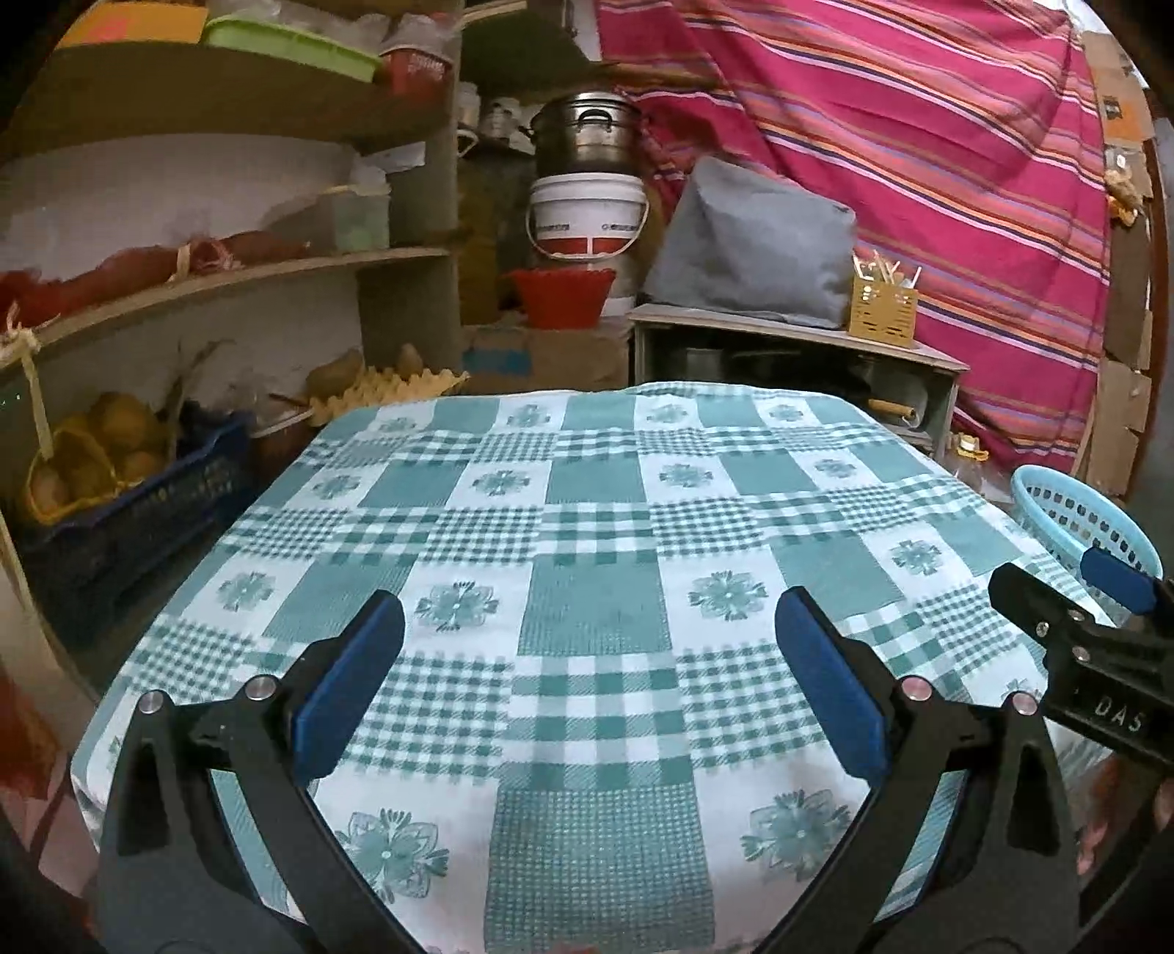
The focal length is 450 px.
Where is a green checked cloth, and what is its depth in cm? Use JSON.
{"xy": [588, 750], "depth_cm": 16.6}
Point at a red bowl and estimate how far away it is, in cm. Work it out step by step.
Location: (560, 299)
Opposite edges: (521, 298), (606, 298)
Apparent size = 606 - 521 = 85 px
Actual size: about 17.9 cm
Depth = focal length * actual size / apparent size = 450 * 17.9 / 85 = 94.8 cm
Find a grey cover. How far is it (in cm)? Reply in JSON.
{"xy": [752, 243], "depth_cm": 85.2}
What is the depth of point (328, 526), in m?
0.318
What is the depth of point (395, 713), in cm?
17.6
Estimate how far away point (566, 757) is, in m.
0.162
